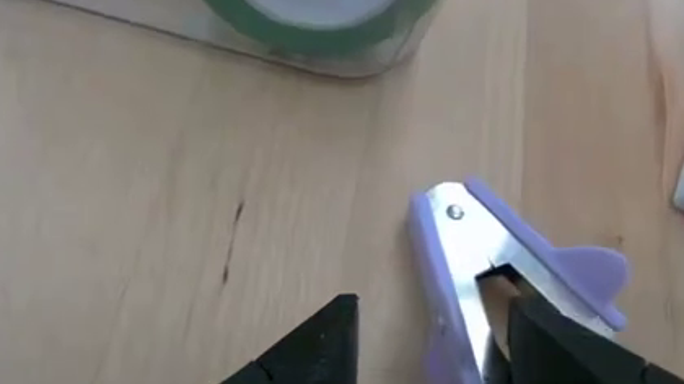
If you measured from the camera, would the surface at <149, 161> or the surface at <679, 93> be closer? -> the surface at <149, 161>
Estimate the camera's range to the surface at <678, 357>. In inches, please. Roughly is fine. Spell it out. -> five inches
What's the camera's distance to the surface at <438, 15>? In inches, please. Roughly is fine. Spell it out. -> seven inches
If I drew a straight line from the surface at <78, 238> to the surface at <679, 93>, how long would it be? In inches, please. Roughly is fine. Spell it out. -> seven inches
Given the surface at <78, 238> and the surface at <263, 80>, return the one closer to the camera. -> the surface at <78, 238>
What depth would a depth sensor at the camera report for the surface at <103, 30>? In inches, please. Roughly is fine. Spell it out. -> six inches
